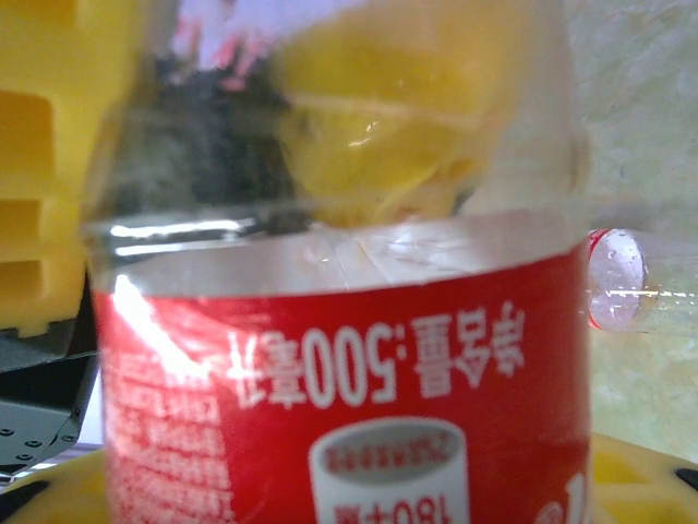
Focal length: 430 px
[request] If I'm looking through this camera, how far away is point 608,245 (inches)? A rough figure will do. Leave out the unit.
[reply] 12
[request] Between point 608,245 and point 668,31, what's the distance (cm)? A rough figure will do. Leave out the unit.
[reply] 17
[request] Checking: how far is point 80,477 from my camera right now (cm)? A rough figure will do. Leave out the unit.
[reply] 6
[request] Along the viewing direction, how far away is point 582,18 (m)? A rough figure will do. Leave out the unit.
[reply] 0.39
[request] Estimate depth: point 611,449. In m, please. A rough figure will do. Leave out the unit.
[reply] 0.07
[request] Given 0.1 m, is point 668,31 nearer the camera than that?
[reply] No
